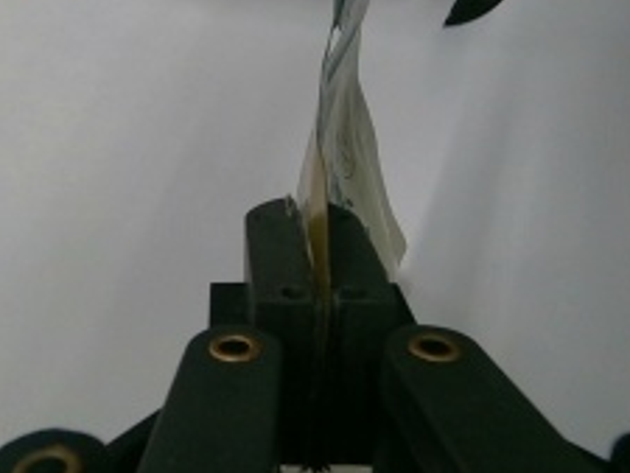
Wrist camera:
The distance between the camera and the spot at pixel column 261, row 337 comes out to eight centimetres.
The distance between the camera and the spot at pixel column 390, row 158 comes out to thirty-one centimetres.
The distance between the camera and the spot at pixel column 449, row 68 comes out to thirty-four centimetres.
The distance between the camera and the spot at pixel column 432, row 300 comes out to twenty-six centimetres.
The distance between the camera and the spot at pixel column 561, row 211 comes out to twenty-eight centimetres.
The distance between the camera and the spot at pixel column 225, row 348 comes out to eight centimetres.
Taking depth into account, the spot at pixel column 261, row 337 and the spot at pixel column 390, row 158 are twenty-four centimetres apart.
